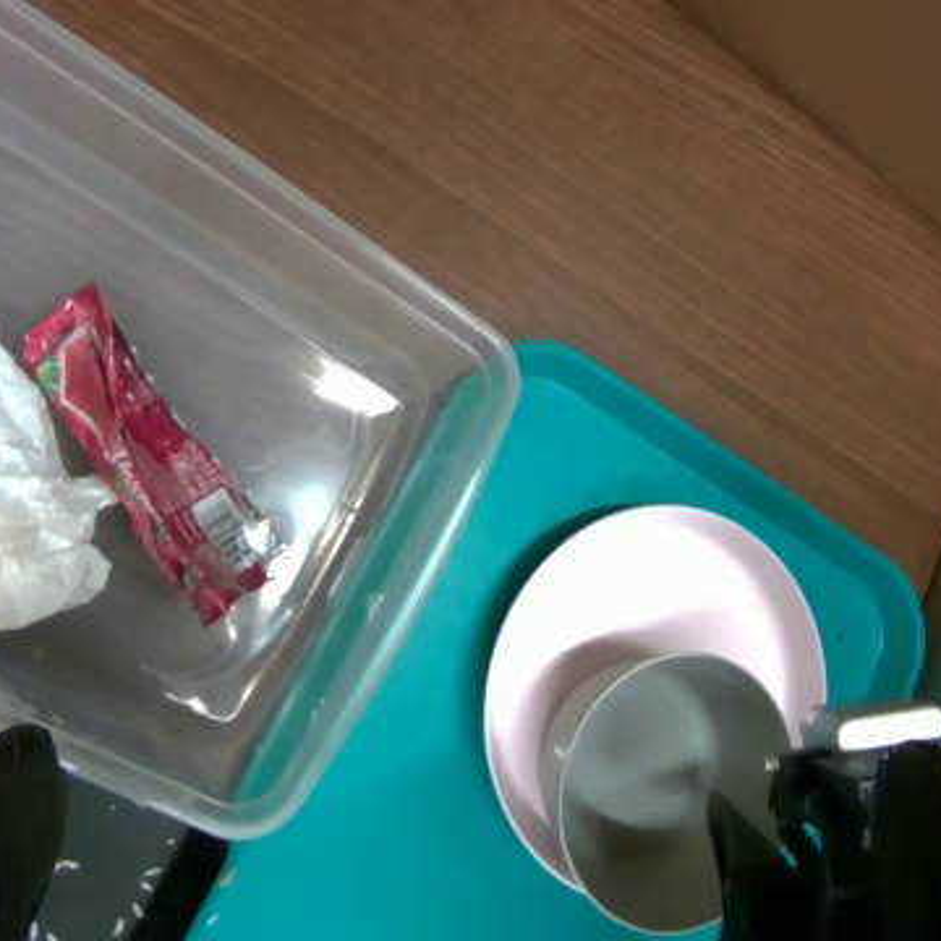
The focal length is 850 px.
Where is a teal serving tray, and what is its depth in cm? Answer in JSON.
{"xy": [398, 861], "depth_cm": 37.2}
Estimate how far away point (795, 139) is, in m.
0.48
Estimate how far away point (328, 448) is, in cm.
37.3
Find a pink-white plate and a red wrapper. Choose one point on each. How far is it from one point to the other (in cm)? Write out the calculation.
Pink-white plate: at (660, 586), depth ≈ 42.0 cm
Red wrapper: at (213, 544), depth ≈ 32.0 cm
Difference across the image ≈ 19.2 cm
Depth difference = 42.0 - 32.0 = 10.0 cm
Total distance = sqrt(difference across the image^2 + depth difference^2) = sqrt(19.2^2 + 10.0^2) = 21.6 cm
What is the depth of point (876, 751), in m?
0.27
